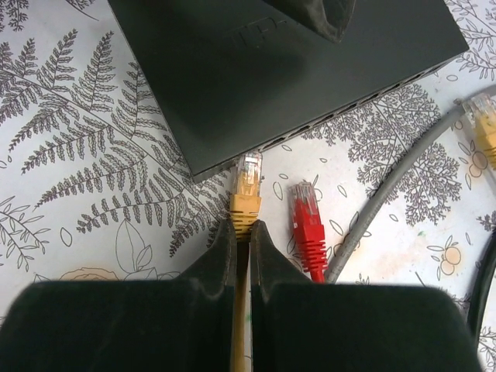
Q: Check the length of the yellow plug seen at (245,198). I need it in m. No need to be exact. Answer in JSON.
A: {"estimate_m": 0.04}
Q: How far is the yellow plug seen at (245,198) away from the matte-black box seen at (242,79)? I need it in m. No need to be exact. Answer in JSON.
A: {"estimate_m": 0.05}
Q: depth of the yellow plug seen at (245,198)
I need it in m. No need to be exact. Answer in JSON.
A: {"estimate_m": 0.14}
